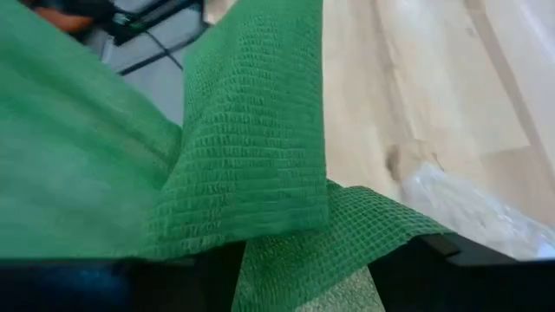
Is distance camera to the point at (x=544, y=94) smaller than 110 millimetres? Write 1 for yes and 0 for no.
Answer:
0
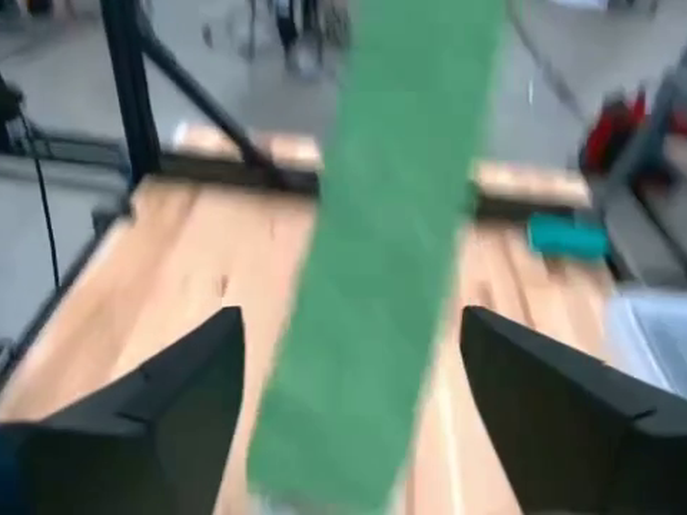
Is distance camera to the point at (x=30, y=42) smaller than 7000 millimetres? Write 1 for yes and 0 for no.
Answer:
1
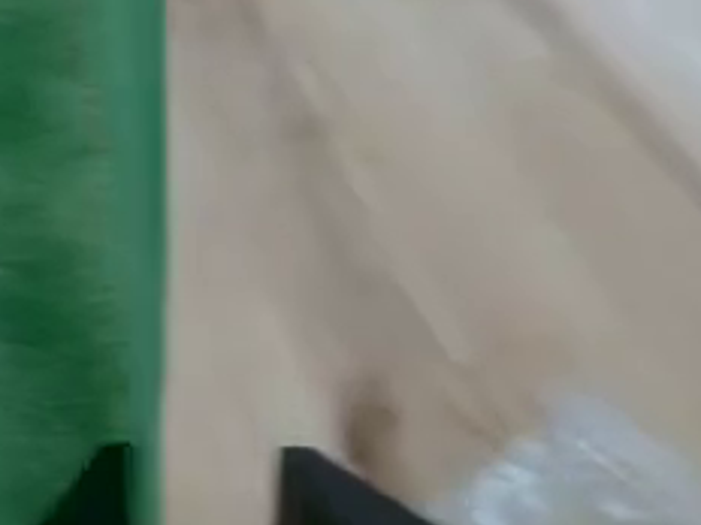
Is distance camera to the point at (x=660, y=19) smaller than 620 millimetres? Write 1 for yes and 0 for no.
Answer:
1
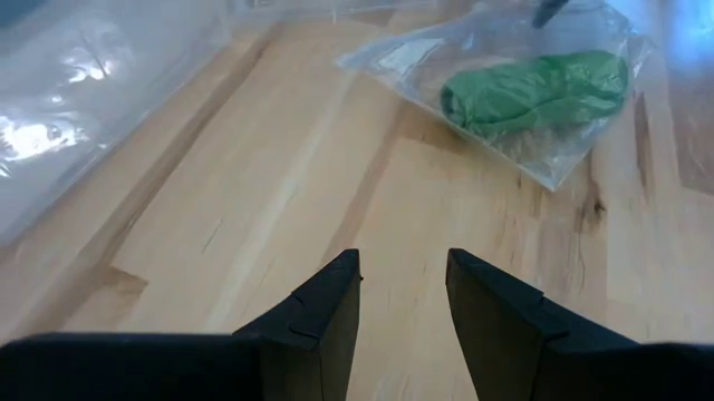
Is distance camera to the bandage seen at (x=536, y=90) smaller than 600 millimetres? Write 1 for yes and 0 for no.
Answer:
1
